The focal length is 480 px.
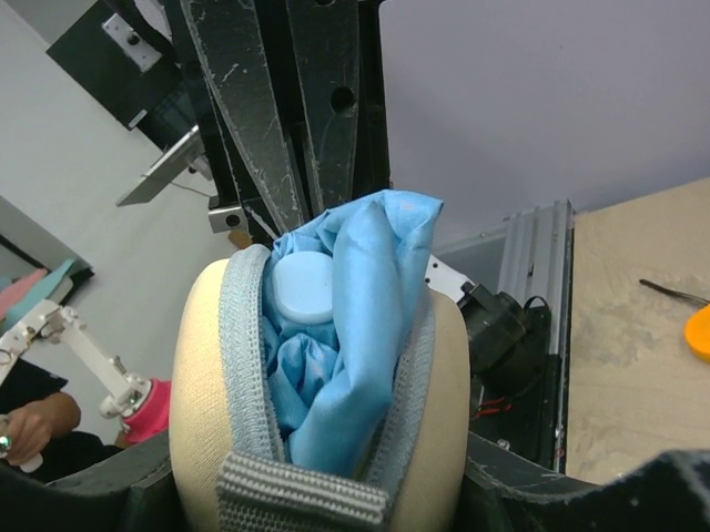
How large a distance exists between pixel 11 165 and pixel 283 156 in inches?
105.89

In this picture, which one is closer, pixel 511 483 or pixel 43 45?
pixel 511 483

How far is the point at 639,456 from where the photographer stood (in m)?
0.447

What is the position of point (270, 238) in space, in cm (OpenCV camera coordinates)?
(-3.5, -1.1, 19.3)

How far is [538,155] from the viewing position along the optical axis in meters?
0.682

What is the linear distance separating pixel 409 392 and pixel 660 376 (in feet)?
1.630

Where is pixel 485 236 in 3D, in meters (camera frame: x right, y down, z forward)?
(0.207, -0.047, 0.788)

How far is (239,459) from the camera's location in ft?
0.250

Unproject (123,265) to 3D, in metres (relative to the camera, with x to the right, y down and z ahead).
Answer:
(-1.246, -0.003, 2.505)

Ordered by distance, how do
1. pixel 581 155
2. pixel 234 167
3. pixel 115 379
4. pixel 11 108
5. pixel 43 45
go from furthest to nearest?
1. pixel 43 45
2. pixel 11 108
3. pixel 115 379
4. pixel 581 155
5. pixel 234 167

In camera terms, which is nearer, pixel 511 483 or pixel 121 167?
pixel 511 483

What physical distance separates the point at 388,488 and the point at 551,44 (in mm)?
612

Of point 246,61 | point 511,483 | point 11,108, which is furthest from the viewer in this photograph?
point 11,108

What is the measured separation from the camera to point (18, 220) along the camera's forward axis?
7.380 ft

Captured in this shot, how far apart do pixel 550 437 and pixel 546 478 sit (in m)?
0.470

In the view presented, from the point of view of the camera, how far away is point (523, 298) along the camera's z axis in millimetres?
655

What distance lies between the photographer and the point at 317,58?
0.148 meters

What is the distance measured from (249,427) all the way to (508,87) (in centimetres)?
63.6

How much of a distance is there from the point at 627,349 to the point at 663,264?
0.383 ft

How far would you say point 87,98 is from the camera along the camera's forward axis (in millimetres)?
2551

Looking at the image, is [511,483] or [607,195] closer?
[511,483]

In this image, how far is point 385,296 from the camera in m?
0.087

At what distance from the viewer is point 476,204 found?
2.552ft
